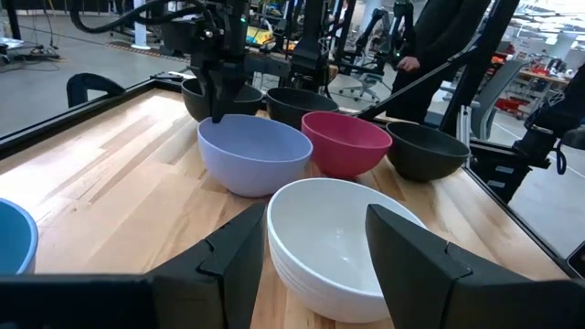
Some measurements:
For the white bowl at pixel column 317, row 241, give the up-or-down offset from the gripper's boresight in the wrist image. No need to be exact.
5 inches down.
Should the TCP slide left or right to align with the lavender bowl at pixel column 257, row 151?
Left.
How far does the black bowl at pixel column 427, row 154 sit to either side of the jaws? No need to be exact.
8 inches to the right.
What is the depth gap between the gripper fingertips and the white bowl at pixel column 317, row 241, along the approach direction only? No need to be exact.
7 inches.
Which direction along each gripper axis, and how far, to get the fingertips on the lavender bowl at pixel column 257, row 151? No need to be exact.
3 inches to the left, 3 inches down, 13 inches forward.
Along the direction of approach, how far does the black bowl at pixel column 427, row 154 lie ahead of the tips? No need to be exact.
14 inches.
